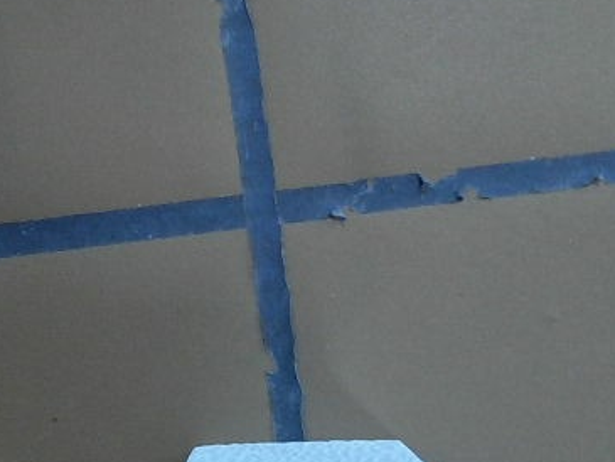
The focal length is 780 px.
For this image, is pixel [344, 220] less than 0.4 m away from the camera?
A. Yes B. No
A.
Could you tell me how far apart pixel [344, 220] and pixel [194, 19] really are?
A. 0.073 m B. 0.124 m C. 0.043 m D. 0.211 m
A.
What is the distance between the camera and pixel [558, 430]?
A. 0.635 m B. 0.226 m C. 0.378 m
B.
